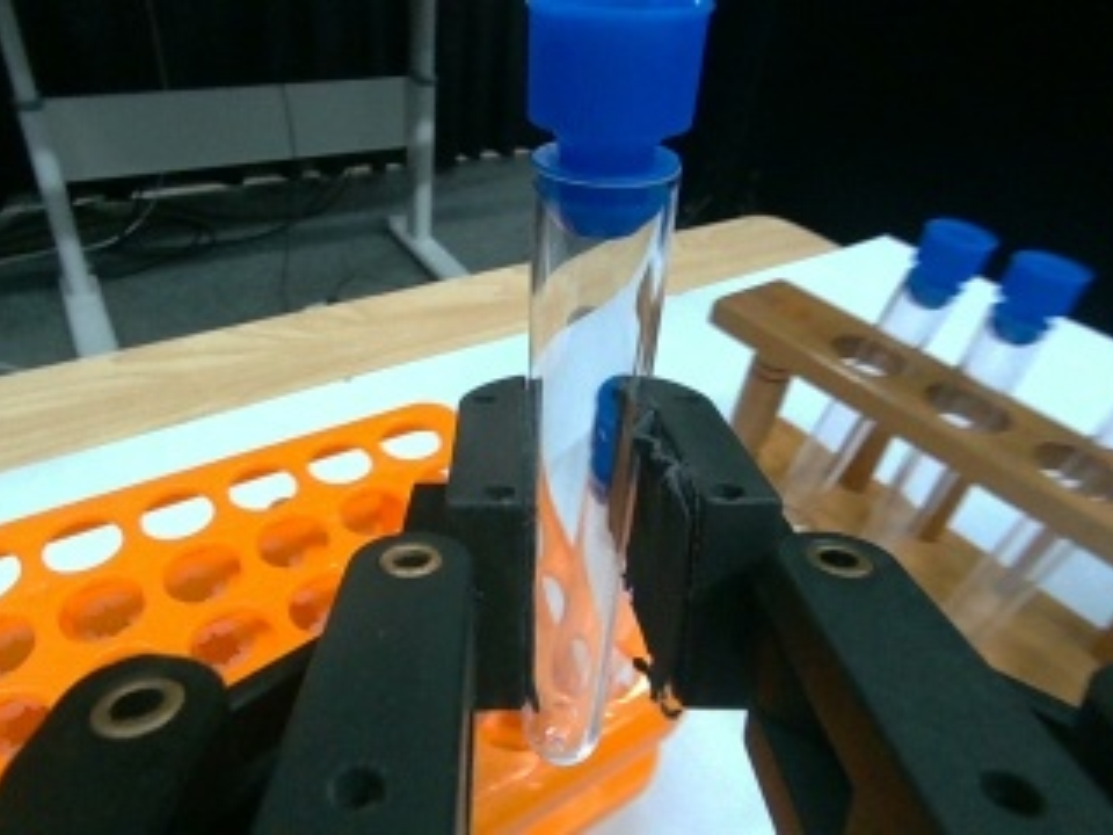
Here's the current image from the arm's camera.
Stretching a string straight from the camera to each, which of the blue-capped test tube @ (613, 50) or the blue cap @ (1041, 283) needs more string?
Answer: the blue cap
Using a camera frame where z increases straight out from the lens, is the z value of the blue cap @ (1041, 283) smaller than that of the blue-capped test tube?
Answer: no
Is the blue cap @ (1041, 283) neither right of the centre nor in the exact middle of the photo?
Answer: no
